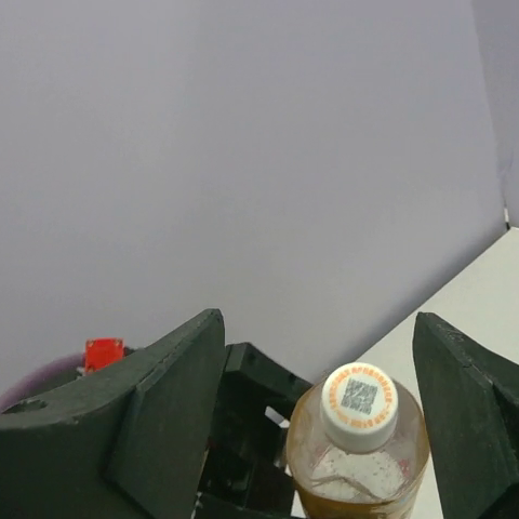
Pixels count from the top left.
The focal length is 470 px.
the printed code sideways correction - 1.6 cm right
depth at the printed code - 18.2 cm
